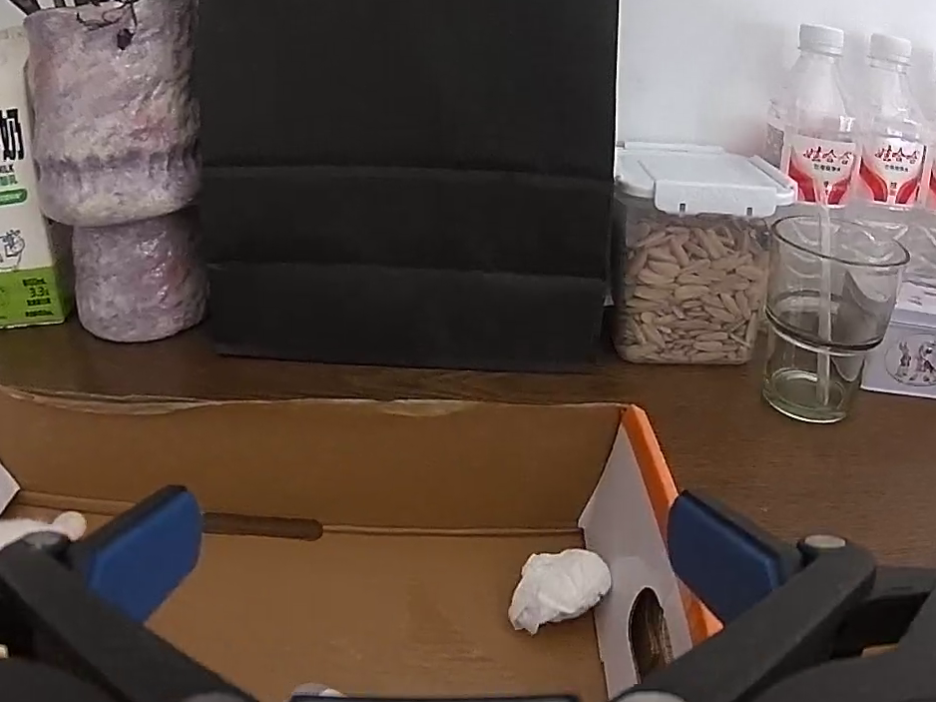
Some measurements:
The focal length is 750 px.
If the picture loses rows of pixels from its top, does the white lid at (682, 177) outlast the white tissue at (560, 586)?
no
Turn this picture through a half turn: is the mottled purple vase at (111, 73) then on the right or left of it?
right
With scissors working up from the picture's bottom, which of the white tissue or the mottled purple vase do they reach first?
the white tissue
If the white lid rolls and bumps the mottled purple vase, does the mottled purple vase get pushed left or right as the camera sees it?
left
